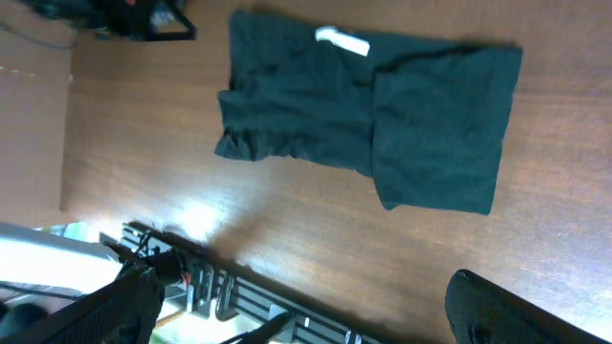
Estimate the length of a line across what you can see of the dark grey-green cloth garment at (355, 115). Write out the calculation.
True span: about 38.0 cm
Edges: (218, 97), (503, 135)
Span in pixels = sqrt((503 - 218)^2 + (135 - 97)^2) = 288 px
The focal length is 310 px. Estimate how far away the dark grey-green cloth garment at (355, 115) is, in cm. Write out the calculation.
Distance from the camera = focal length * true span / span in pixels = 310 * 38.0 / 288 = 40.9 cm
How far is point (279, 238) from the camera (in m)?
0.501
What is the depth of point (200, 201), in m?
0.592
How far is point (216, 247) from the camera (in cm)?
57.2
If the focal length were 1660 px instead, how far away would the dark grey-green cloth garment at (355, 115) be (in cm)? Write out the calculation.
Distance from the camera = focal length * true span / span in pixels = 1660 * 38.0 / 288 = 219.0 cm
